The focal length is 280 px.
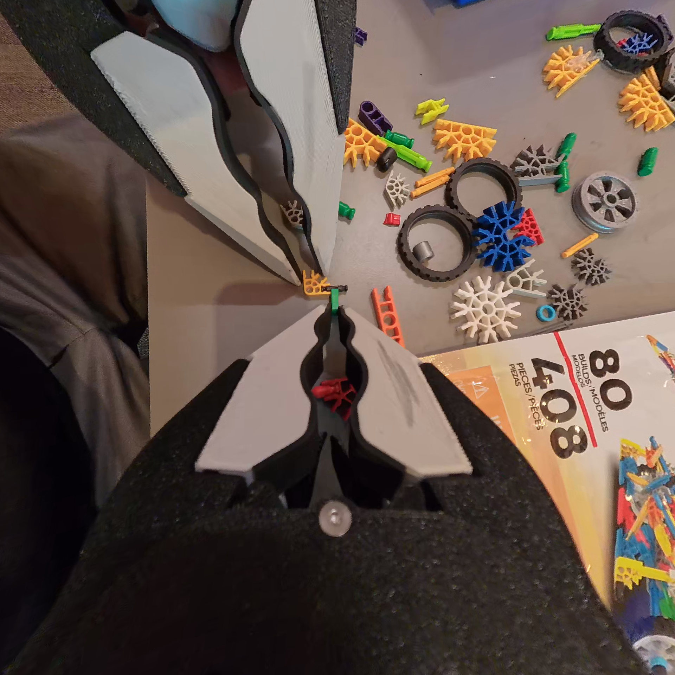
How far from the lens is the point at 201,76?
8.8 centimetres

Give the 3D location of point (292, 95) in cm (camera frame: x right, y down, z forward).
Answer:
(-1.5, -8.0, 9.4)

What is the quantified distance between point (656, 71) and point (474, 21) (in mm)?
130

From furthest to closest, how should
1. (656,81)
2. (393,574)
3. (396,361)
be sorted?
1. (656,81)
2. (396,361)
3. (393,574)

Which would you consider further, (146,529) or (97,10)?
(97,10)

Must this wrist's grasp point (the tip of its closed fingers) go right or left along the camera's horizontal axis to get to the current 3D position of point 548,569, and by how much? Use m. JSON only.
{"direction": "right", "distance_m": 0.036}

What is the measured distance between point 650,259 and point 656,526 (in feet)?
0.489

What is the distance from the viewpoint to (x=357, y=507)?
133mm

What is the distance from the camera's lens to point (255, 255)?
0.443 feet

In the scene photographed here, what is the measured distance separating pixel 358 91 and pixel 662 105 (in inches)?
7.88

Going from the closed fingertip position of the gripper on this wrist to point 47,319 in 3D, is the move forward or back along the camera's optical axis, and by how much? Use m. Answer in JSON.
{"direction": "forward", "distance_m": 0.083}

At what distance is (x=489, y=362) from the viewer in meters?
0.144

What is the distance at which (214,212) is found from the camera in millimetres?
113

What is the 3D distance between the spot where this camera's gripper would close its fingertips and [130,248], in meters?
0.286

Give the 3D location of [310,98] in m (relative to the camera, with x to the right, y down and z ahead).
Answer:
(-0.009, -0.081, 0.095)

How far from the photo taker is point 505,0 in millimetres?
197

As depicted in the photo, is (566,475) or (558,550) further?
(566,475)

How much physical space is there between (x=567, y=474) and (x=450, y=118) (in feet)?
0.700

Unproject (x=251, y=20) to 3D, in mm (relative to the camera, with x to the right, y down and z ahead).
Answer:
(-25, -91, 81)

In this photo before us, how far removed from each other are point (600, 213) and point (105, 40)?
9.52 inches

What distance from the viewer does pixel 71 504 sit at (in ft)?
0.620

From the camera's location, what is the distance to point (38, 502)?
0.163m

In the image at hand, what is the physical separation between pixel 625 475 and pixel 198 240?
253 mm

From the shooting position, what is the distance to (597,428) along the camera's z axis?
0.143 m

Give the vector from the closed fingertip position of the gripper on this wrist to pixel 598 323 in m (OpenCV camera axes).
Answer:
(0.152, 0.007, 0.013)

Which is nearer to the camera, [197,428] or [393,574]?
[393,574]

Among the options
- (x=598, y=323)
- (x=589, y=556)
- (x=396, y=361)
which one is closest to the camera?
(x=396, y=361)
